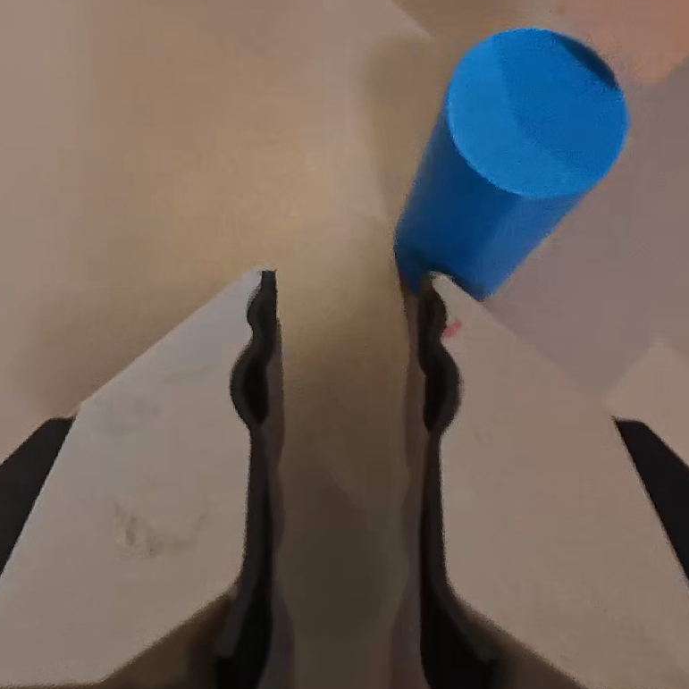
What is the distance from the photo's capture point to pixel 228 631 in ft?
0.231

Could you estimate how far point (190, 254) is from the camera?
0.550ft

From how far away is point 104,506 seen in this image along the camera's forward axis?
3.21 inches

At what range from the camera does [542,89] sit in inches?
4.43

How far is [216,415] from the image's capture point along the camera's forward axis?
0.095m

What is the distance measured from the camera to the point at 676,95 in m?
0.185

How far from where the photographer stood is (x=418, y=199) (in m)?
0.136

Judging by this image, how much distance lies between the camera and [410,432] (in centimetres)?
16.1

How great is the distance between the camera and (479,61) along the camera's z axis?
4.45 inches
